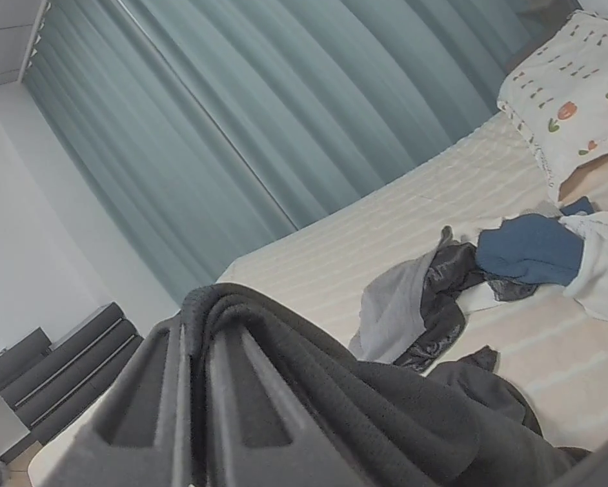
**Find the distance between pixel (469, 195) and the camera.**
approximately 2.9 feet

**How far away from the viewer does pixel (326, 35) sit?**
approximately 4.6 feet

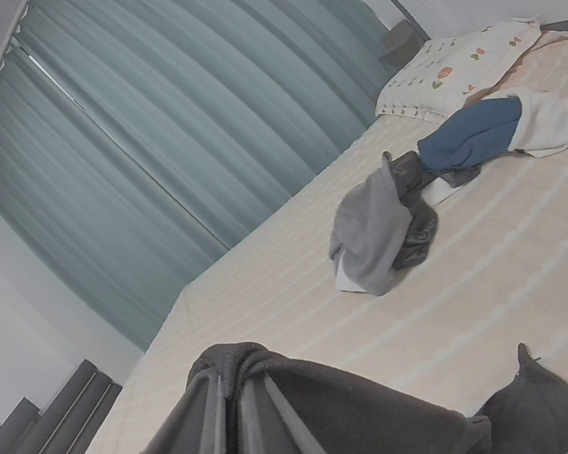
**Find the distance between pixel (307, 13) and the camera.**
approximately 4.2 feet

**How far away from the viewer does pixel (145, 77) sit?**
approximately 4.5 feet

